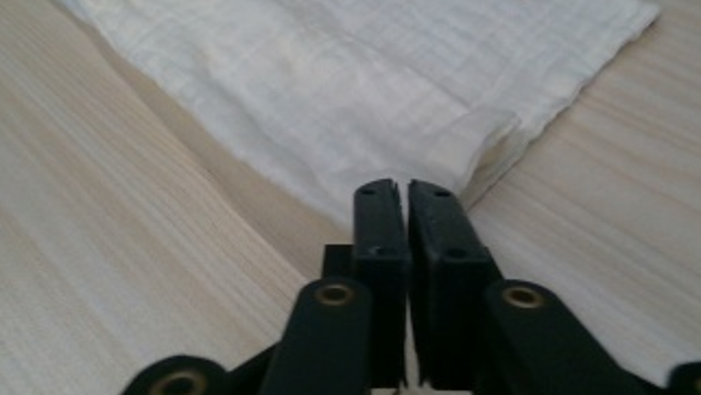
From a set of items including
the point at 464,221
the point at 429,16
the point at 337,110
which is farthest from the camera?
the point at 429,16

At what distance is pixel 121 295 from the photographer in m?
0.147

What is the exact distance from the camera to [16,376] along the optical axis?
0.454 feet

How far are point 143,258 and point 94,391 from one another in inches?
1.57

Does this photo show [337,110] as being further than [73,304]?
Yes

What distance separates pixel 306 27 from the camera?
0.617 ft

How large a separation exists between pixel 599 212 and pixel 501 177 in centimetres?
3.2

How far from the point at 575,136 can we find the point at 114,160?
0.164m

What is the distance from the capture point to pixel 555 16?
0.189 meters

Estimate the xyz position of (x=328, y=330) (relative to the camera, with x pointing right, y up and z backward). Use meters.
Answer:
(-0.003, -0.018, -0.063)

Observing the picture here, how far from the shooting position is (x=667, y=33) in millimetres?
182

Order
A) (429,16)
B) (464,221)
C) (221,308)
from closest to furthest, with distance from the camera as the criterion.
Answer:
1. (464,221)
2. (221,308)
3. (429,16)

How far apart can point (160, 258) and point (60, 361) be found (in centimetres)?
3.9

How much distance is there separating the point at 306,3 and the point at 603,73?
4.82 inches

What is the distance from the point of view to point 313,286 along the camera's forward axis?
73mm

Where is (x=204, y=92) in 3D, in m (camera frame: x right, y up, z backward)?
(-0.055, 0.040, -0.179)

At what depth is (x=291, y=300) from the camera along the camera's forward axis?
14.3 centimetres

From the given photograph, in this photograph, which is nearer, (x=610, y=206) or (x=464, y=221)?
(x=464, y=221)

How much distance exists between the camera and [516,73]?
17.8 centimetres

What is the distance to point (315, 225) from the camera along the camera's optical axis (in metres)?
0.151

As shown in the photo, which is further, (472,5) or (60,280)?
(472,5)

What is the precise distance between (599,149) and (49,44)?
22.4 cm

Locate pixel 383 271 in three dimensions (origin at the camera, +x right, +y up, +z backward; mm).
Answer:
(5, -12, -76)
